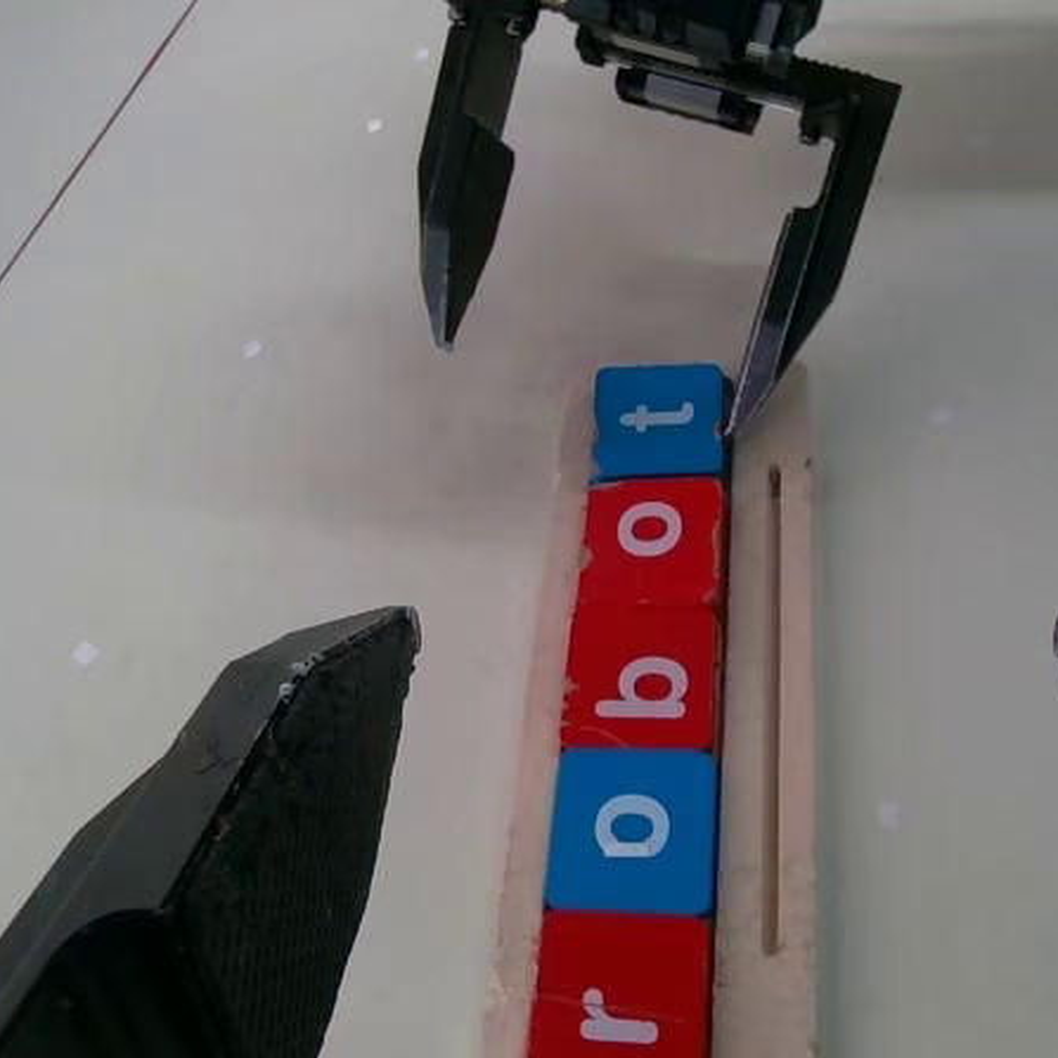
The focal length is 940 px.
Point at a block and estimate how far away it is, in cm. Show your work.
Location: (621, 1011)
Edges: (533, 1007), (708, 1015)
Span in pixels = √((708 − 533)² + (1015 − 1007)²) = 175 px
Physical span ≈ 3.1 cm
Depth = focal length × physical span / span in pixels = 940 × 3.1 / 175 = 16.7 cm
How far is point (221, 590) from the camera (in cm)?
22.6
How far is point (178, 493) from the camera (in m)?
0.241
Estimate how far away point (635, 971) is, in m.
0.166
